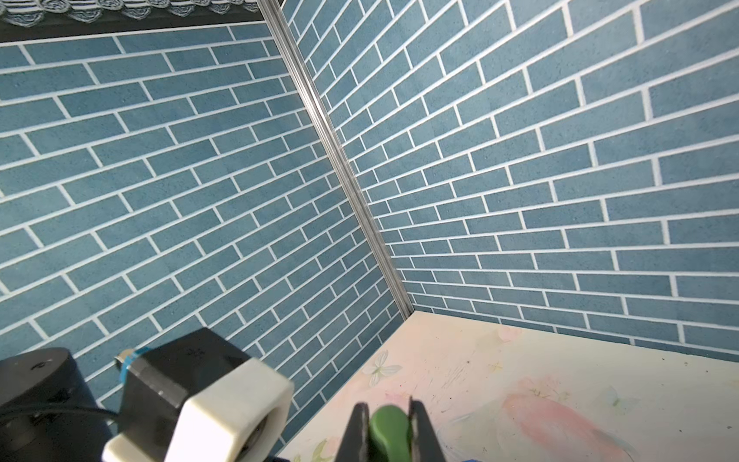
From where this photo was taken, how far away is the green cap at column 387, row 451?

0.076 m

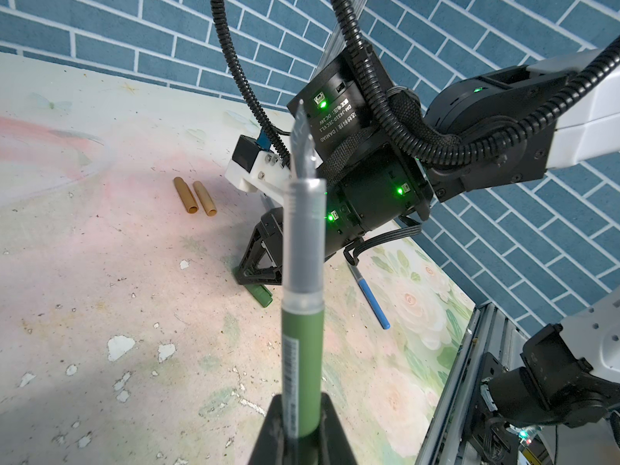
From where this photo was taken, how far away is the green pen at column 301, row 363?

0.063 m

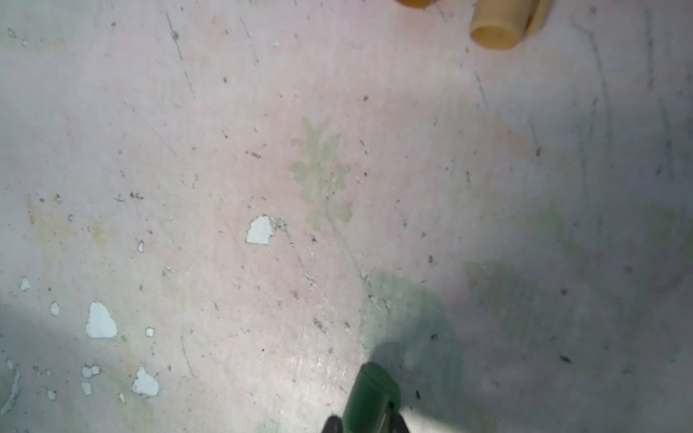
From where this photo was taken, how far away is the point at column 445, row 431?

0.096 m

